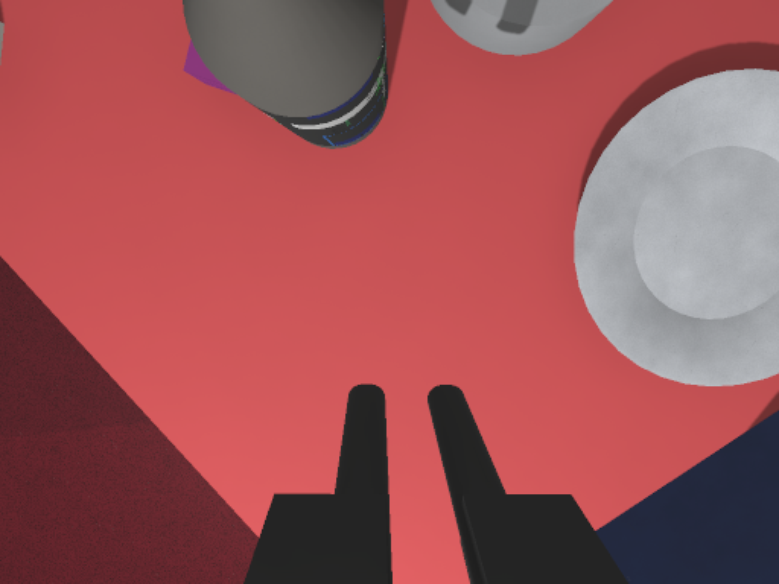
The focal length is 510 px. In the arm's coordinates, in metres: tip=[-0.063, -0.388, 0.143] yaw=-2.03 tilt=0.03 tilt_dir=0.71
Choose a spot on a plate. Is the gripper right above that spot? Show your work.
Plate: pixel (689, 233)
Where the gripper would land: (400, 302)
Error right in the picture ≈ 0.167 m
Error up in the picture ≈ 0.046 m
Picture right, in the arm's axes = (cos(yaw), sin(yaw)) = (cos(-2.03), sin(-2.03)) = (-0.443, -0.896)
Picture up, in the arm's axes = (-sin(yaw), cos(yaw)) = (0.896, -0.443)
Move = error right × picture right + error up × picture up = 0.167 × (-0.443, -0.896) + 0.046 × (0.896, -0.443) = (-0.033, -0.170) m
Target = tip + move = (-0.063, -0.388) + (-0.033, -0.170) = (-0.096, -0.558) m
Length of the move = √((-0.033)² + (-0.170)²) = 0.173 m
Lined up (within 0.02 m)? 0.173 ≥ 0.02, so no
